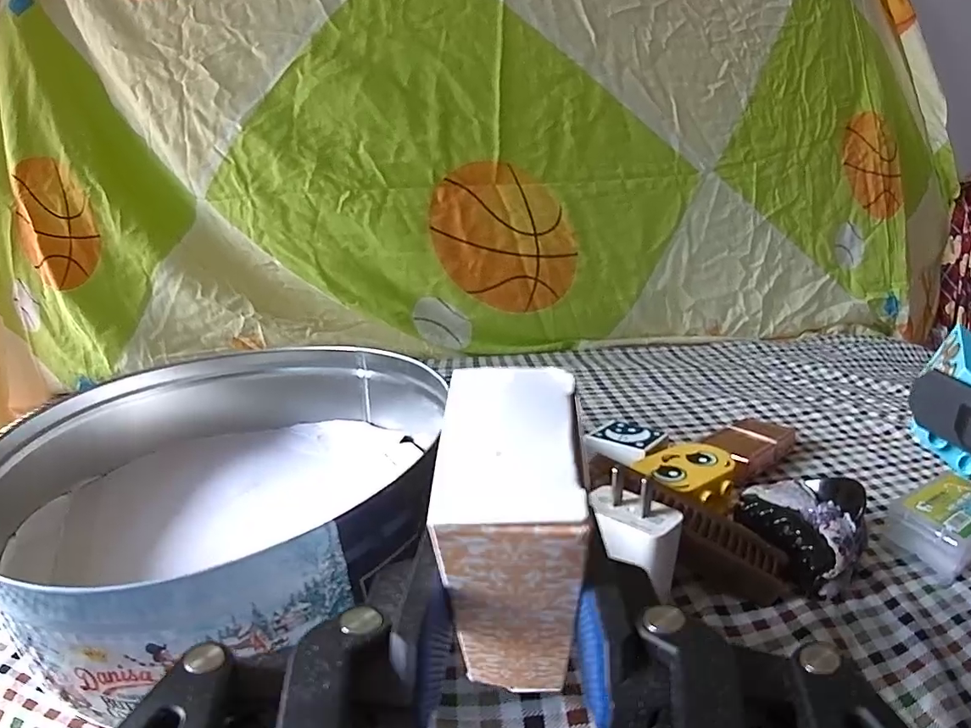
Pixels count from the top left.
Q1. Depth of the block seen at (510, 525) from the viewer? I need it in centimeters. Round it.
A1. 8

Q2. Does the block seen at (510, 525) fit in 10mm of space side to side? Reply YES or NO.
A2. NO

